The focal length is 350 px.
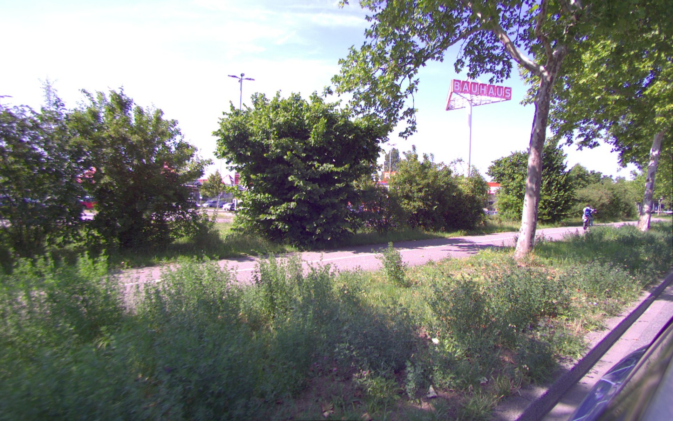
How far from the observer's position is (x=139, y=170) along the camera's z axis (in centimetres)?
865

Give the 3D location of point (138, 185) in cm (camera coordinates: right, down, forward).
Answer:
(-511, -54, 920)

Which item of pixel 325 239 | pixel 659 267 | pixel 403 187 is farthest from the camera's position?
pixel 403 187

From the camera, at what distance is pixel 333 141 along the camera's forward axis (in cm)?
1209

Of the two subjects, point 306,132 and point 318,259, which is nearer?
point 318,259

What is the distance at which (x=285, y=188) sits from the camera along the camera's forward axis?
11.6 metres

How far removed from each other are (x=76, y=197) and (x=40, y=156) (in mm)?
1479

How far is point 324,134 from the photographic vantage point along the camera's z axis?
37.1 ft

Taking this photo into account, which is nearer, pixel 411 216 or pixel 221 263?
pixel 221 263

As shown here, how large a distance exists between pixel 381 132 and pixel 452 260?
4641 millimetres

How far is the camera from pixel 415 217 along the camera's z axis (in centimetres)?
1781

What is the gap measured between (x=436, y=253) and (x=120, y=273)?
26.4 ft

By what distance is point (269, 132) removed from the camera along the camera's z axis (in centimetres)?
963

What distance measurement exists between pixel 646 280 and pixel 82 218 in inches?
462

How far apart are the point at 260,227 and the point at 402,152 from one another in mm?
11280

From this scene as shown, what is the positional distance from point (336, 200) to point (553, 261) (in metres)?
6.51

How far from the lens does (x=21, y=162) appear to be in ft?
24.0

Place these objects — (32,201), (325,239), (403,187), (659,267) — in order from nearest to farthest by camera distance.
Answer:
(659,267) → (32,201) → (325,239) → (403,187)

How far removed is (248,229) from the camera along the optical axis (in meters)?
11.6

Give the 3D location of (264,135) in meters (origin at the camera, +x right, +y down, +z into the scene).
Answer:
(-1.90, -1.92, 9.79)

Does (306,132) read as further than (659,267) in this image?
Yes

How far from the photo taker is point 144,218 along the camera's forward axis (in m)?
9.72

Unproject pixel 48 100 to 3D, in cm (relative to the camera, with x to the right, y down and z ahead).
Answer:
(-668, -240, 818)
